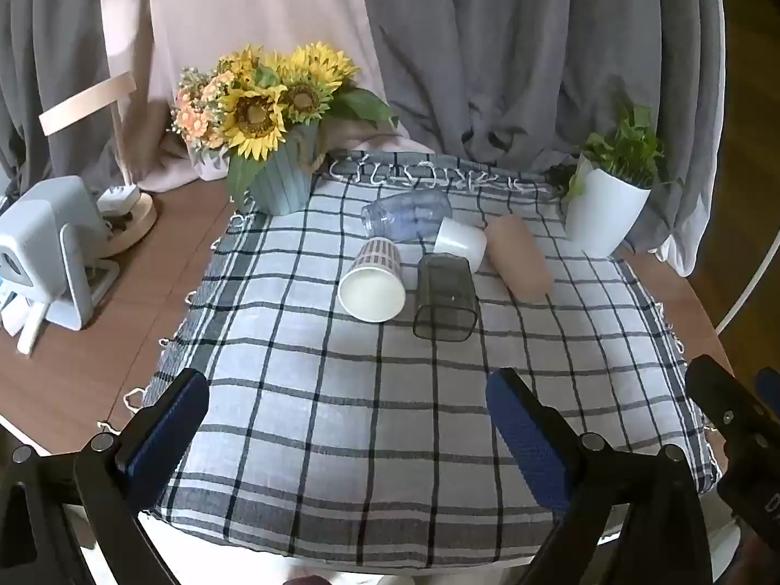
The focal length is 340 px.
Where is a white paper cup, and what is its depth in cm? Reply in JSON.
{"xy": [371, 290], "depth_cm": 37.2}
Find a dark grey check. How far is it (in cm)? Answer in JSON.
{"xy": [346, 441], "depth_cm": 29.5}
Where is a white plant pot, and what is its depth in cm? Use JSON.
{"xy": [603, 215], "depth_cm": 42.9}
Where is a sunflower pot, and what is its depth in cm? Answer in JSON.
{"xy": [282, 185], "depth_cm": 52.0}
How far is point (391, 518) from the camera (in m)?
0.24
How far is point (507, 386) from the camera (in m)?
0.09
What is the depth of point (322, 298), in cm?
42.6
